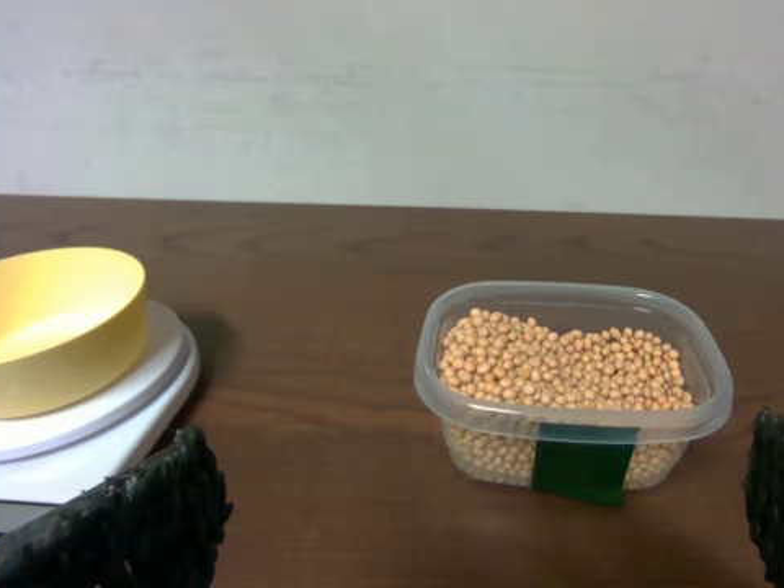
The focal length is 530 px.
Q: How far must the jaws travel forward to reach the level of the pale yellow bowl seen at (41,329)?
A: approximately 8.5 inches
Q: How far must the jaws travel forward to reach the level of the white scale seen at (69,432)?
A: approximately 5.9 inches
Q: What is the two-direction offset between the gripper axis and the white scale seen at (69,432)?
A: left: 8.4 inches / down: 4.4 inches
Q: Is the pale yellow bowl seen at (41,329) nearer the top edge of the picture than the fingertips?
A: yes
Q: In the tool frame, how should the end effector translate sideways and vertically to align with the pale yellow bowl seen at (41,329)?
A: left: 10.7 inches / down: 3.4 inches
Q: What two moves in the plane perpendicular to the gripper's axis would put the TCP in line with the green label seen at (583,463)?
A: right: 2.2 inches / down: 4.7 inches
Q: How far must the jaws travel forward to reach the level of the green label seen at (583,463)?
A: approximately 5.4 inches
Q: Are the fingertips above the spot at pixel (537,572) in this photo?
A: yes
